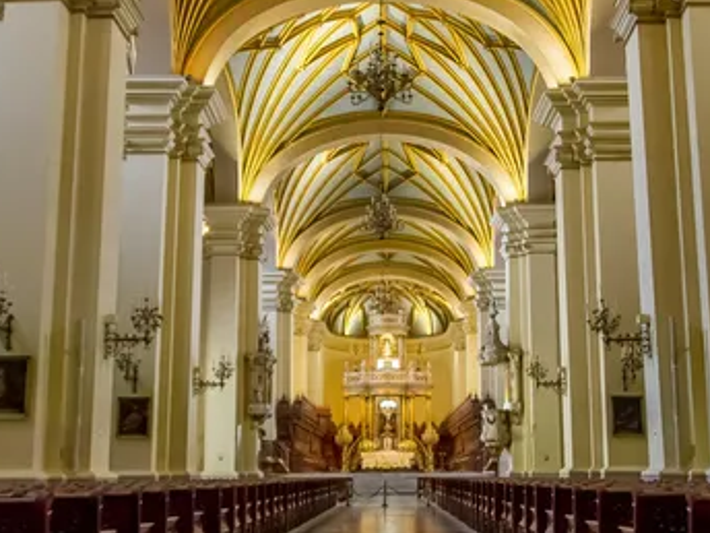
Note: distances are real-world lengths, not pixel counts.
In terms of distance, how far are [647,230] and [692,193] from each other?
25.0 inches

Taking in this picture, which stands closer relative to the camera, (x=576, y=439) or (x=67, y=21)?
(x=67, y=21)

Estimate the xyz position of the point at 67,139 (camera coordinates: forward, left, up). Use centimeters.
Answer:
(963, 272, 120)

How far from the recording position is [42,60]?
9.36 metres

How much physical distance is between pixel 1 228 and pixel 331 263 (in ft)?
87.9

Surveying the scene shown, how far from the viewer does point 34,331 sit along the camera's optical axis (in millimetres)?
8883

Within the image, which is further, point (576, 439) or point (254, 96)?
point (254, 96)

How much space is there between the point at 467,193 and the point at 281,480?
46.6 feet

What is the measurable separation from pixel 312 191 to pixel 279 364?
16.9 ft

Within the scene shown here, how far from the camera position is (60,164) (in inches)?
373

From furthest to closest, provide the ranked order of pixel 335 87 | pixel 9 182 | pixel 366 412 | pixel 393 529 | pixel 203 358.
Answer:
pixel 366 412
pixel 335 87
pixel 203 358
pixel 393 529
pixel 9 182

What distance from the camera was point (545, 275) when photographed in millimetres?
19447

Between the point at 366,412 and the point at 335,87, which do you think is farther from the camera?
the point at 366,412

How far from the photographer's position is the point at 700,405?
28.6 feet

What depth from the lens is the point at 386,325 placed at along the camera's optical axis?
4313 cm

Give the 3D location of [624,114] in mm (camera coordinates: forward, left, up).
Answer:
(13578, -3668, 2066)

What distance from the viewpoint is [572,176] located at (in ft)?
47.6

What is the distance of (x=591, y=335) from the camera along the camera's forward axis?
13.6 m

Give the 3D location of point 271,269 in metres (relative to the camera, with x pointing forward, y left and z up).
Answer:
(28.68, 2.36, -0.09)

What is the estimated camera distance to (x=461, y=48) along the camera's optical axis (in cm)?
2063

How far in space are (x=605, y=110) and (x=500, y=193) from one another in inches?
325

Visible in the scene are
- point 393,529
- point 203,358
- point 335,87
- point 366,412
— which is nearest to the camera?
point 393,529

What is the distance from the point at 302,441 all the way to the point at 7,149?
26.7 m
